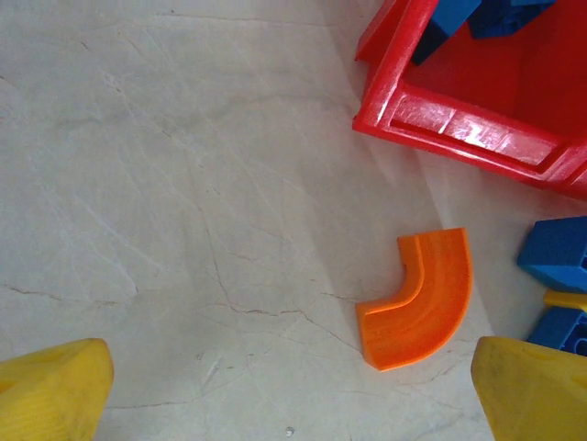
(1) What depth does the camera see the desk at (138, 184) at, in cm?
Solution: approx. 18.0 cm
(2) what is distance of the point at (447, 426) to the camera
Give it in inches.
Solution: approx. 7.9 in
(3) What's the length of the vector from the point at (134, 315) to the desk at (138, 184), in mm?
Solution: approx. 64 mm
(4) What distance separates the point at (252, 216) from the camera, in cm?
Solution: approx. 19.0 cm
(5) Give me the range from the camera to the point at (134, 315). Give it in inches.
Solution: approx. 6.8 in
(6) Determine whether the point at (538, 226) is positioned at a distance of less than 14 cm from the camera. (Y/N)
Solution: N
